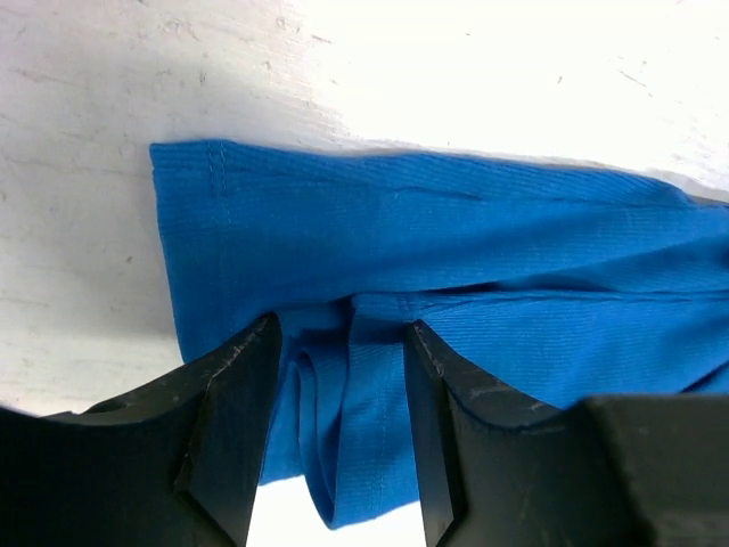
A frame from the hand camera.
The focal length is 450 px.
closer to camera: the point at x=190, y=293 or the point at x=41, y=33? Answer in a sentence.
In the depth comparison of the point at x=190, y=293 and the point at x=41, y=33, the closer one is the point at x=41, y=33.
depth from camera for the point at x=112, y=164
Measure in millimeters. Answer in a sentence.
Seen from the camera, the point at x=112, y=164 lies at a depth of 111 millimetres.
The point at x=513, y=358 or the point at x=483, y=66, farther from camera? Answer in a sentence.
Comparing the point at x=513, y=358 with the point at x=483, y=66, the object at greater depth is the point at x=513, y=358.
